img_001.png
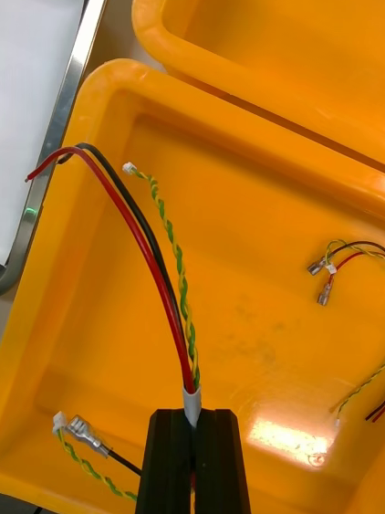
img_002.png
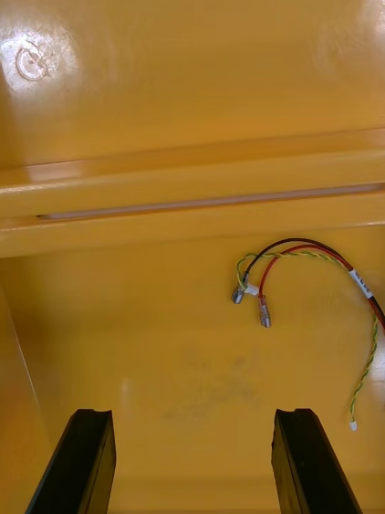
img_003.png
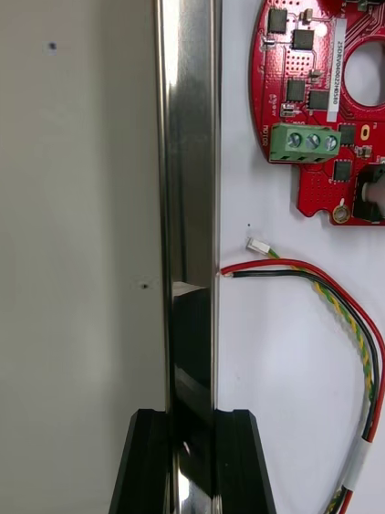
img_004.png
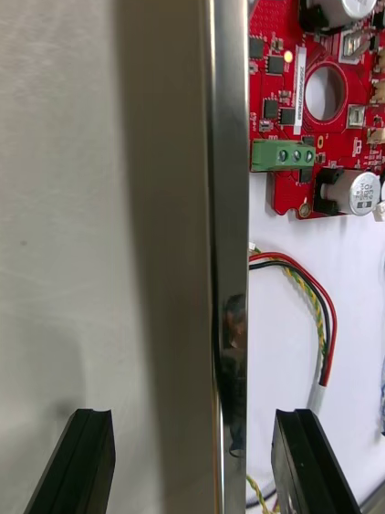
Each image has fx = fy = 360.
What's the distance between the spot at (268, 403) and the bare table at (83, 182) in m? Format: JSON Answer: {"answer_m": 0.140}
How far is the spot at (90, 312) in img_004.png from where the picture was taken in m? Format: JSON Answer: {"answer_m": 0.104}
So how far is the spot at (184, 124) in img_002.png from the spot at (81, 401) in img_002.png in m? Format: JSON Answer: {"answer_m": 0.223}
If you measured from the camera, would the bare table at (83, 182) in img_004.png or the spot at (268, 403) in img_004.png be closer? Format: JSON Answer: {"answer": "bare table at (83, 182) in img_004.png"}
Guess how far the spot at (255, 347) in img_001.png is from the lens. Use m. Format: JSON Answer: {"answer_m": 0.296}
